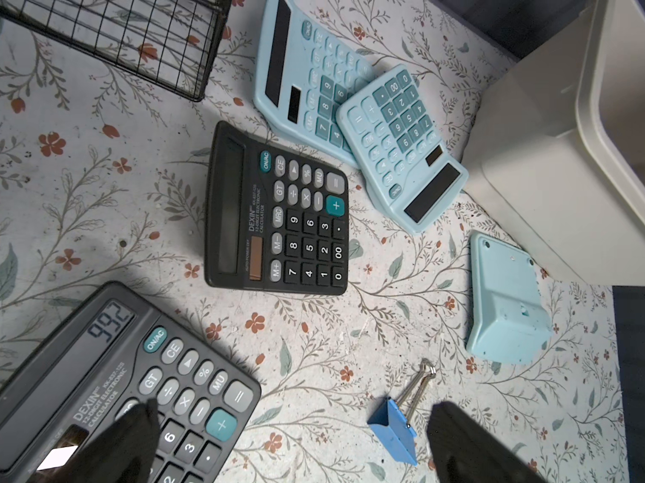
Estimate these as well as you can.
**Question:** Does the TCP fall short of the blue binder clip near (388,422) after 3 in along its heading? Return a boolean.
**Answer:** true

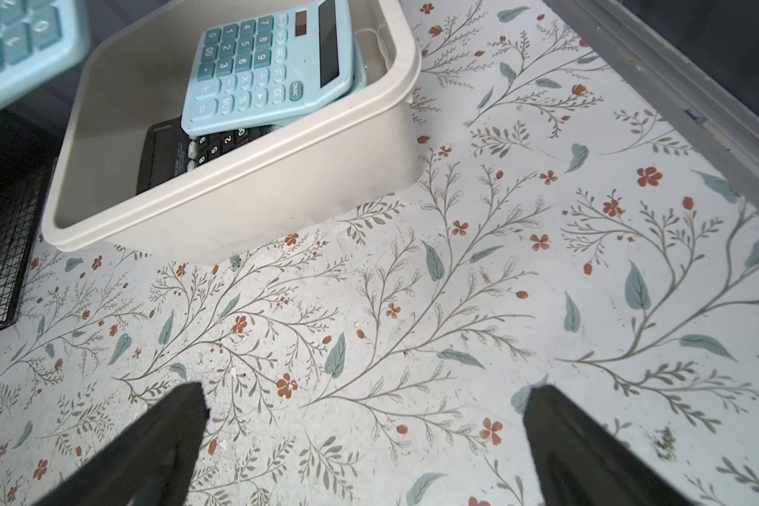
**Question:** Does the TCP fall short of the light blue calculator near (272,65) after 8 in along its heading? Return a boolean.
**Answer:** true

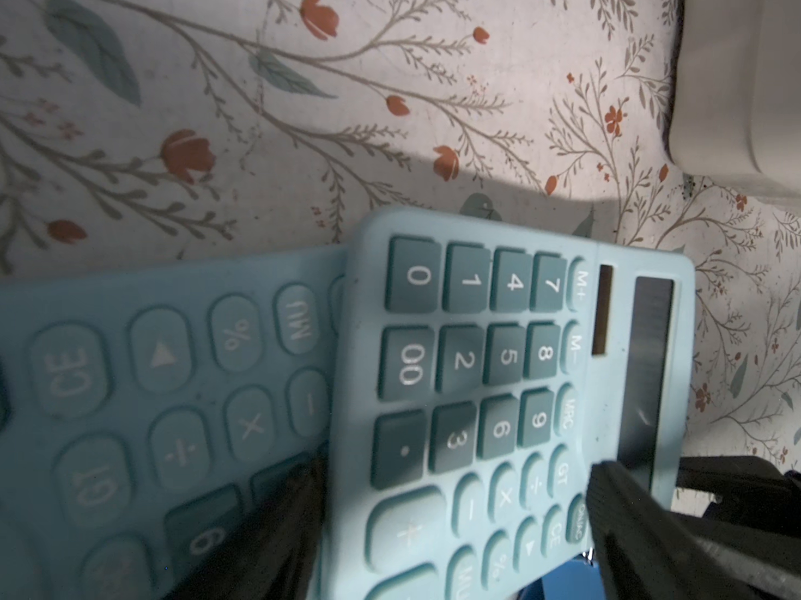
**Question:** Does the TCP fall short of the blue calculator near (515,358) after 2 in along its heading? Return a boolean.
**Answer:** false

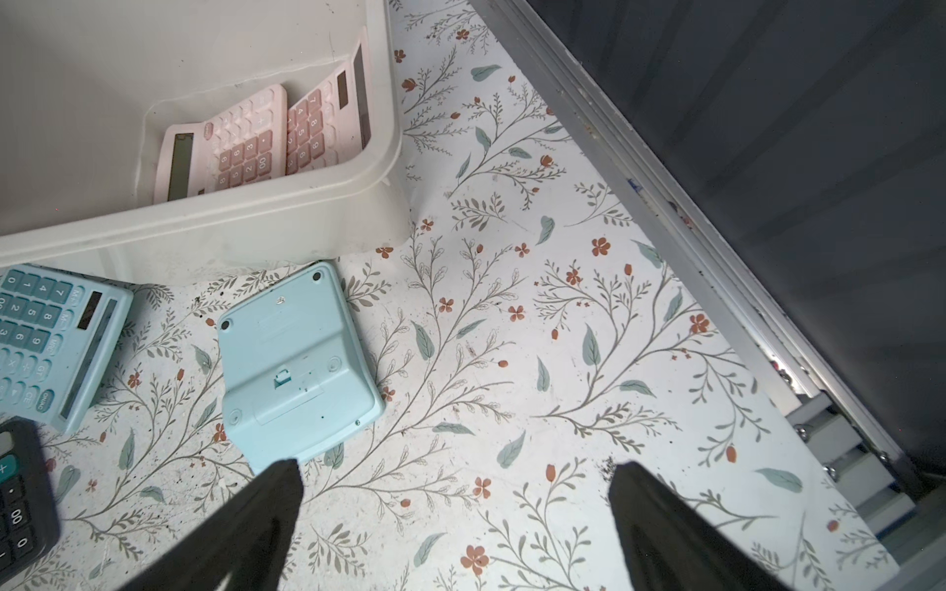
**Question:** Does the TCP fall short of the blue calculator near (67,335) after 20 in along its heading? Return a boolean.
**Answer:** false

